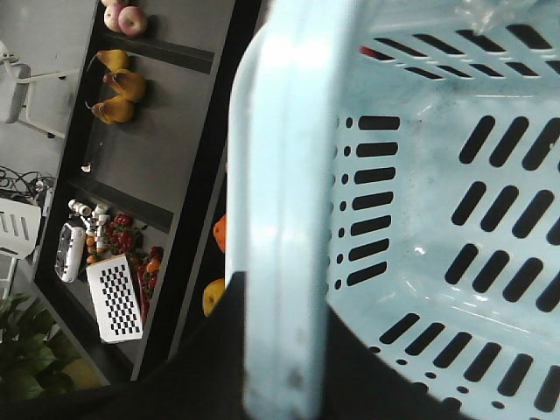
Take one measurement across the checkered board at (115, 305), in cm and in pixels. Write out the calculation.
Real size: about 20.5 cm
Endpoints: (105, 260), (123, 341)
Apparent size = sqrt((123 - 105)^2 + (341 - 260)^2) = 83 px
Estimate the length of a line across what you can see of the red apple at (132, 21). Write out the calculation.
Real size: about 7.6 cm
Endpoints: (118, 21), (147, 21)
Apparent size = 147 - 118 = 29 px
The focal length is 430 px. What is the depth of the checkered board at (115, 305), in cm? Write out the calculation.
Depth = focal length * real size / apparent size = 430 * 20.5 / 83 = 106.2 cm
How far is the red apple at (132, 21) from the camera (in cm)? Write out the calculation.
Depth = focal length * real size / apparent size = 430 * 7.6 / 29 = 112.7 cm
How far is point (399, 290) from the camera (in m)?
0.299
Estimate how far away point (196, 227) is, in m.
0.924
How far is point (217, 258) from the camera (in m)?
0.856
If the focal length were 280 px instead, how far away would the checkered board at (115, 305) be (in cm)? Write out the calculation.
Depth = focal length * real size / apparent size = 280 * 20.5 / 83 = 69.2 cm
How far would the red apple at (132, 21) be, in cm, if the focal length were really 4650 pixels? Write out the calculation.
Depth = focal length * real size / apparent size = 4650 * 7.6 / 29 = 1218.6 cm
